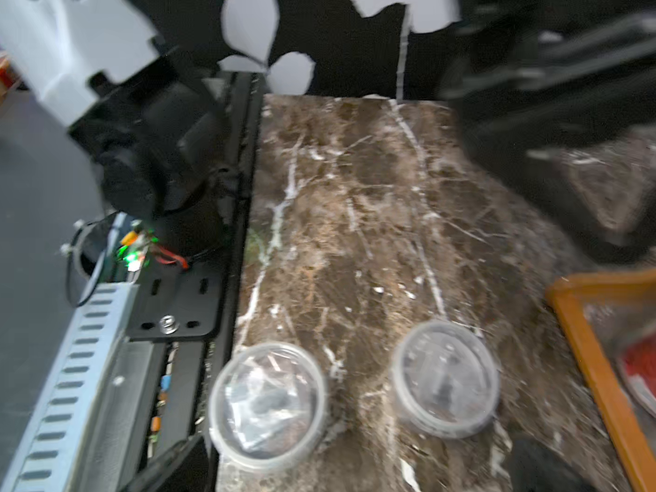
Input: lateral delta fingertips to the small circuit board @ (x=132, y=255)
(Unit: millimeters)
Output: left by 210
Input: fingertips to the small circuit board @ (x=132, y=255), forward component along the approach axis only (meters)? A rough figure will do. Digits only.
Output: 0.21
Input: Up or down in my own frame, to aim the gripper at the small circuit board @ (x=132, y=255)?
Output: down
